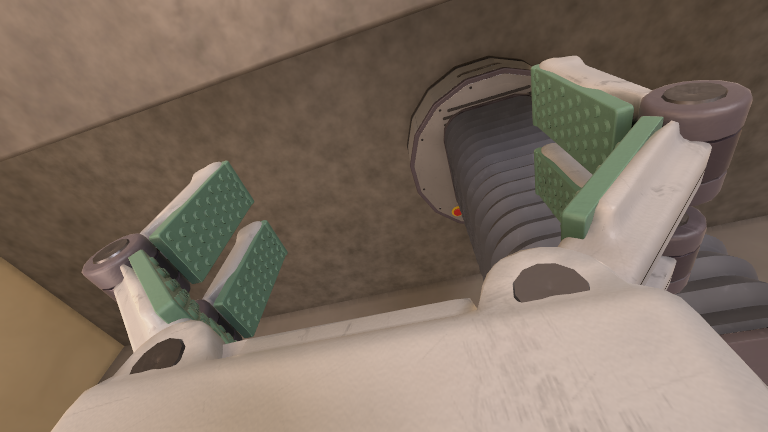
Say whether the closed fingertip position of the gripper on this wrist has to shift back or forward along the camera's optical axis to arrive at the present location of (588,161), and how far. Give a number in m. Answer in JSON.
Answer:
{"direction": "back", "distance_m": 0.046}

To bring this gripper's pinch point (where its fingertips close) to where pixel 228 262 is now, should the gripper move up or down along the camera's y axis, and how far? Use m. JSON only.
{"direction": "down", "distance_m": 0.034}

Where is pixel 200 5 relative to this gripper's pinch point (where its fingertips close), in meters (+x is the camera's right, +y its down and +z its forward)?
(-0.246, -0.265, 0.300)

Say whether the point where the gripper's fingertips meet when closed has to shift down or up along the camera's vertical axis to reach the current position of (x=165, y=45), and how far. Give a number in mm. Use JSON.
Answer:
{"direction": "up", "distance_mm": 227}

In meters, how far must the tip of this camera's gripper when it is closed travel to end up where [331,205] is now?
1.450

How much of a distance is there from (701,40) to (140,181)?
7.612 ft

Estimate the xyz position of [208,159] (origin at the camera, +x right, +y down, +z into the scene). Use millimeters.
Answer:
(-774, -249, 1412)

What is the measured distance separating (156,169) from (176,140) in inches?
7.82

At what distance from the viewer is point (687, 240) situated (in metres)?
0.072

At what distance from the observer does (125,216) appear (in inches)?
62.92

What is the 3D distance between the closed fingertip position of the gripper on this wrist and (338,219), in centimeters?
149.5

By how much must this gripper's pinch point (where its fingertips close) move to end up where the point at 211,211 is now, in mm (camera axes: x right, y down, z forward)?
(-60, 14, -19)

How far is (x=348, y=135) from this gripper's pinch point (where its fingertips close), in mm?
1268

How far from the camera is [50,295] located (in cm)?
193.5

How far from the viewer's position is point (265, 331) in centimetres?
197.7

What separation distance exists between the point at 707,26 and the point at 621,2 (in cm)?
33.4

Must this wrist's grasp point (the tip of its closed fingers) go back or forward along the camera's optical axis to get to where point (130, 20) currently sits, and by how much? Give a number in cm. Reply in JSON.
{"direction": "forward", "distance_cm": 31.0}

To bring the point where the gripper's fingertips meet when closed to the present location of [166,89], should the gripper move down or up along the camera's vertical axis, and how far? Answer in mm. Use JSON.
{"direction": "up", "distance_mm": 178}

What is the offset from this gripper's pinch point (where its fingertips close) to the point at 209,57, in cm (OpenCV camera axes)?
(-25.4, -21.4, 33.7)

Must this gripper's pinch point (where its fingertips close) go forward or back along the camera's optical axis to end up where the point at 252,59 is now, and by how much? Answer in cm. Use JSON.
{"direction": "forward", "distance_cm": 33.8}
